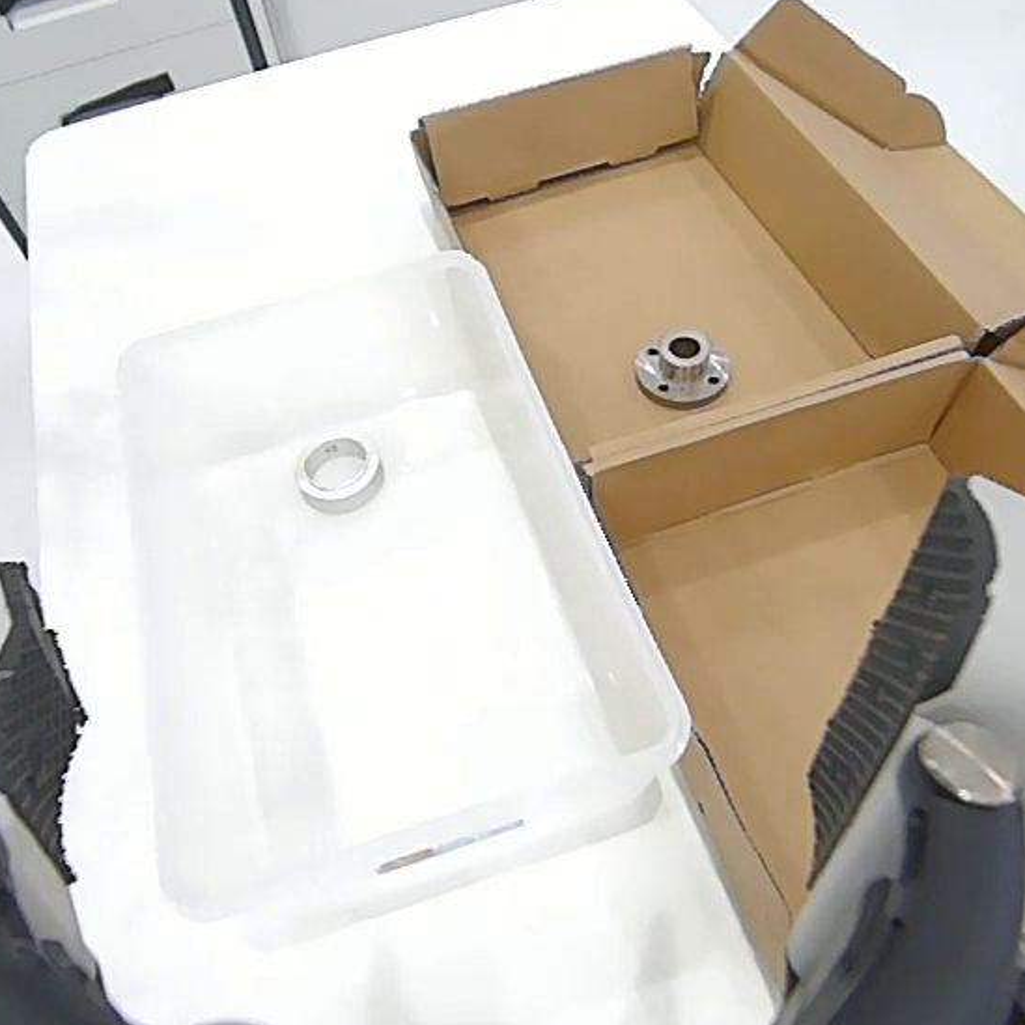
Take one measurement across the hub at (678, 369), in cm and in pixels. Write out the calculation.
Actual size: about 5.6 cm
Edge pixels: (635, 369), (730, 369)
Apparent size = 730 - 635 = 95 px
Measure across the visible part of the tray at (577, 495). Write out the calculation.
Actual size: about 31.0 cm
Edge pixels: (275, 300), (450, 893)
Apparent size = sqrt((450 - 275)^2 + (893 - 300)^2) = 618 px
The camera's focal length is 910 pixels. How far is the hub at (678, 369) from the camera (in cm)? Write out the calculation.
Distance from the camera = focal length * actual size / apparent size = 910 * 5.6 / 95 = 53.6 cm
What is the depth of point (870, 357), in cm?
53.9
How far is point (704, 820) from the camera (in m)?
0.394
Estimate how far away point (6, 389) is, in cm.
147.4
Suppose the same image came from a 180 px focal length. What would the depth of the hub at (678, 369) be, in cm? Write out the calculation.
Distance from the camera = focal length * actual size / apparent size = 180 * 5.6 / 95 = 10.6 cm
